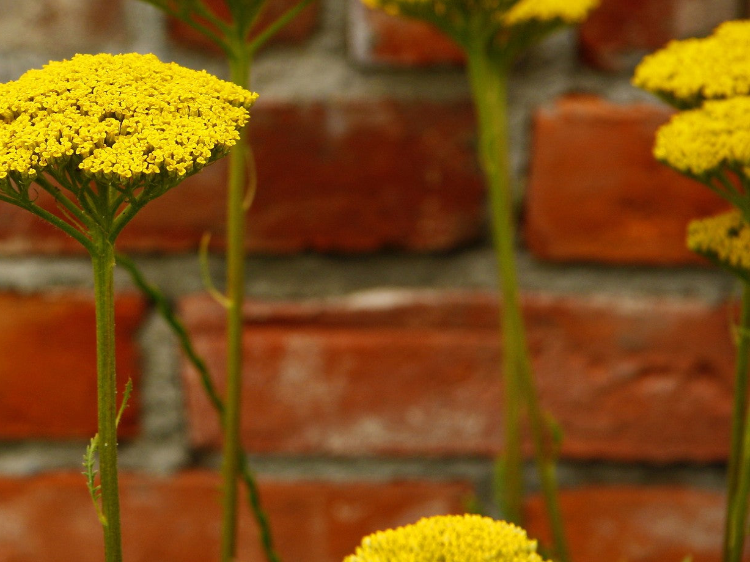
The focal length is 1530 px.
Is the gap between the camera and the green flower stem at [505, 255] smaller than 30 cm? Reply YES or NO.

NO

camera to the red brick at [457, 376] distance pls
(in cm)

57.7

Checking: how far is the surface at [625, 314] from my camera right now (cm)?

57.3

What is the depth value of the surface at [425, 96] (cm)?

57.0

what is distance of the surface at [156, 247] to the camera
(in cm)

57.5

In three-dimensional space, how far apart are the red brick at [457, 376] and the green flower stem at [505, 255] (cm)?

10.1

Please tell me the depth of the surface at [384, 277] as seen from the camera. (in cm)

57.9

